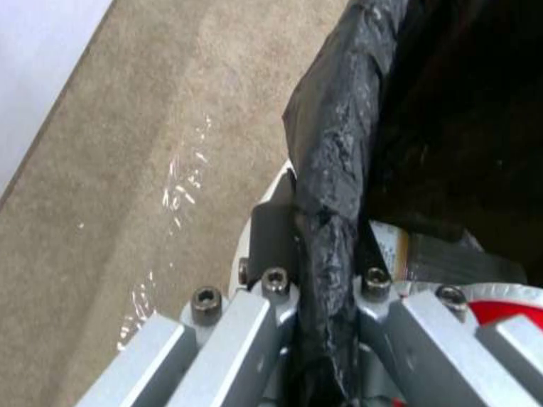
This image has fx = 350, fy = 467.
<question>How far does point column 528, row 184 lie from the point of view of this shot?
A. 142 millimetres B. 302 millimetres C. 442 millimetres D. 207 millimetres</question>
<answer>D</answer>
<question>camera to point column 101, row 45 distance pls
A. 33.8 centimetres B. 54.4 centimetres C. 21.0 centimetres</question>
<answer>B</answer>
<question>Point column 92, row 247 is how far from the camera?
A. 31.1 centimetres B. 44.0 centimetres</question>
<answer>B</answer>
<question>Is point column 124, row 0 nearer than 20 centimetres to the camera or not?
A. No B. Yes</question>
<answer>A</answer>
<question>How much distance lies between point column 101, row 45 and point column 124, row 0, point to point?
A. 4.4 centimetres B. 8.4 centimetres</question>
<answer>B</answer>
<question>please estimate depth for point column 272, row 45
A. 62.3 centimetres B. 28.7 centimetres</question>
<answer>A</answer>
